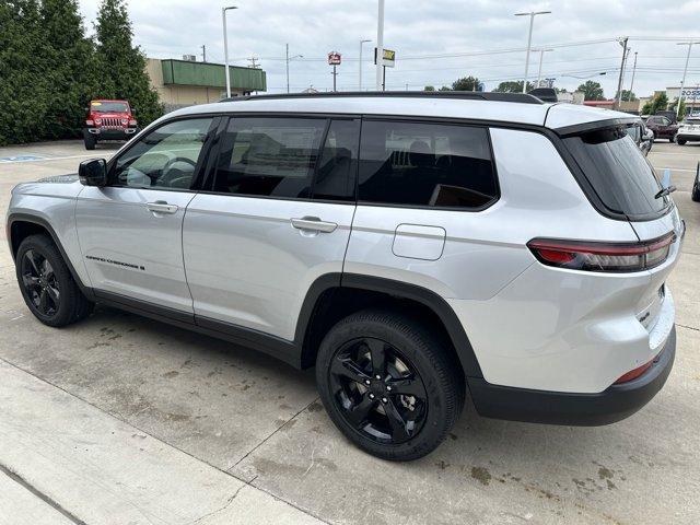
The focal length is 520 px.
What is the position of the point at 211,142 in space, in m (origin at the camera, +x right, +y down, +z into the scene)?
(-0.83, -0.72, 3.13)

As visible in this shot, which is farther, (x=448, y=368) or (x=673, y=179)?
(x=673, y=179)

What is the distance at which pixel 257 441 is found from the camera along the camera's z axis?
2771 millimetres

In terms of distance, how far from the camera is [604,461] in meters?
2.65

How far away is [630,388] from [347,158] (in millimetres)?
1619

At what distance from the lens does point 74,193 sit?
12.2 ft

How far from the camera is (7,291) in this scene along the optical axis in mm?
5043

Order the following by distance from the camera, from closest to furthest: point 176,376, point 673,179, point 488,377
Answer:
1. point 488,377
2. point 176,376
3. point 673,179

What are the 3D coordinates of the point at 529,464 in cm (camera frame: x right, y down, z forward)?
(91, 102, 264)

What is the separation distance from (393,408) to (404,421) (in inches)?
3.3

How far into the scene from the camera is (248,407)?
3096mm

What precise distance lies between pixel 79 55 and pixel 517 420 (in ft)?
93.4

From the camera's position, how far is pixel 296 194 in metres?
2.72

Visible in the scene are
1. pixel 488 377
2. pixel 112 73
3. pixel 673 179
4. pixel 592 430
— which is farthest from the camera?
pixel 112 73

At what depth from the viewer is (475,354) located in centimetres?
226

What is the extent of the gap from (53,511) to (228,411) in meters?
0.99

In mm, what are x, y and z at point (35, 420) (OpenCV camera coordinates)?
(-1756, 882, 2924)

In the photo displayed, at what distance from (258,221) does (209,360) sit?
4.49 ft

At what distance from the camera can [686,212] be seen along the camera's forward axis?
9.02 metres

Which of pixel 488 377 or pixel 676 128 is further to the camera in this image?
pixel 676 128

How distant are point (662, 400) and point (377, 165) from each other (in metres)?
2.30

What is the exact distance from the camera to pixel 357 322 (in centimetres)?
255
